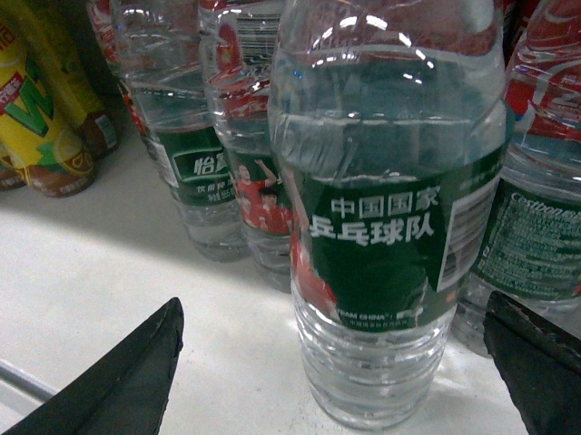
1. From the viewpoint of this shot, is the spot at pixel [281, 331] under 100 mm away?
no
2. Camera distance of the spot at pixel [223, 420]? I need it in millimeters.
Maybe 196 mm.
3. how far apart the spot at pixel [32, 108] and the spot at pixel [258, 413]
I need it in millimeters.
roughly 312 mm
